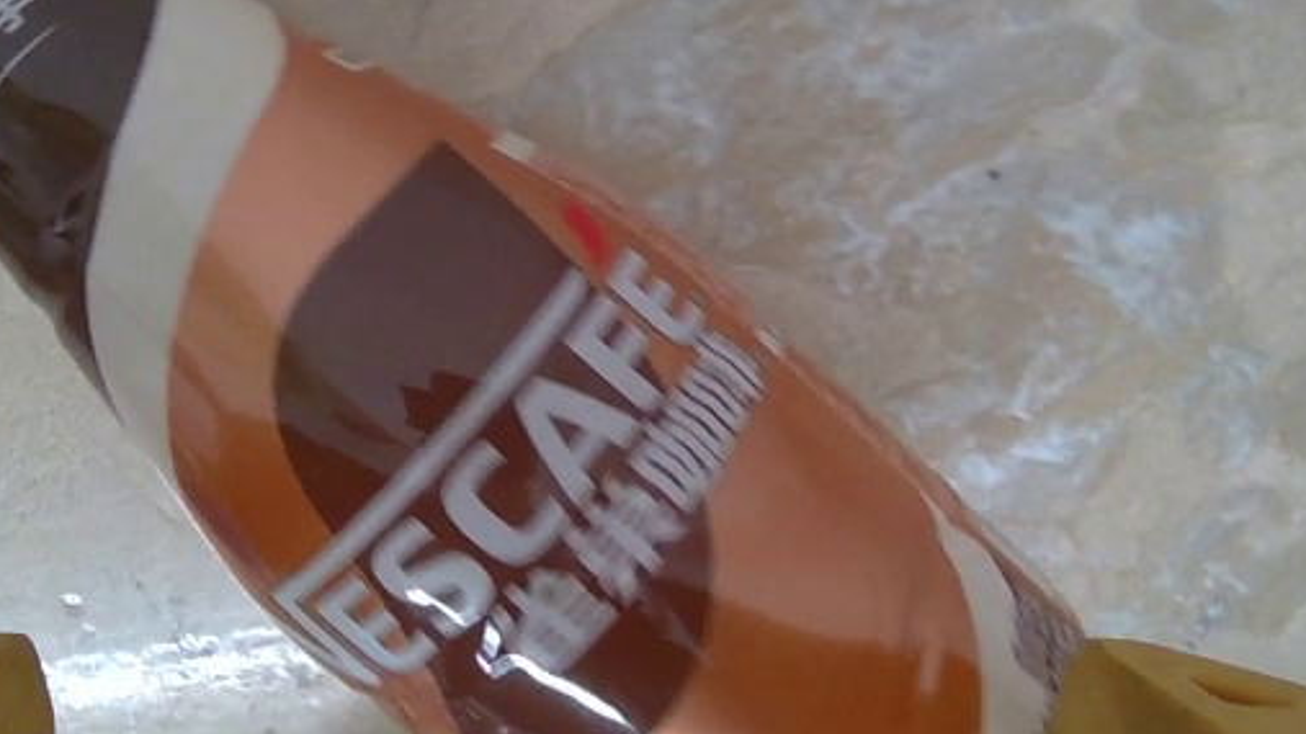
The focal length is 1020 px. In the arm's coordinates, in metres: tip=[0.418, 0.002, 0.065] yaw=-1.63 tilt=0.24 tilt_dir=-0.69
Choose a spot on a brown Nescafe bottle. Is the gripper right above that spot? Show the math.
Brown Nescafe bottle: at (506, 459)
Going straight down, the gripper lands at: (549, 684)
Error right in the image ≈ -0.004 m
Error up in the image ≈ 0.025 m
Image right, in the arm's axes = (cos(yaw), sin(yaw)) = (cos(-1.63), sin(-1.63)) = (-0.059, -0.998)
Image up, in the arm's axes = (-sin(yaw), cos(yaw)) = (0.998, -0.059)
Move = error right × image right + error up × image up = -0.004 × (-0.059, -0.998) + 0.025 × (0.998, -0.059) = (0.025, 0.003) m
New position = tip + move = (0.418, 0.002) + (0.025, 0.003) = (0.443, 0.005) m
Distance to move = √(0.025² + 0.003²) = 0.025 m
Lined up (within 0.02 m)? 0.025 ≥ 0.02, so no
